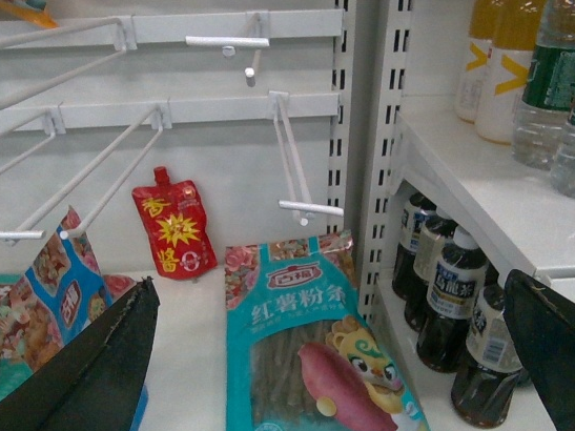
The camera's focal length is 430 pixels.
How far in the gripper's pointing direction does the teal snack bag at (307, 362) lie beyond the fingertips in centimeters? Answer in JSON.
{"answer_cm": 23.3}

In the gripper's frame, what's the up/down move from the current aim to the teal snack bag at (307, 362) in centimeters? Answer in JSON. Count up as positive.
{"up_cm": -30.6}

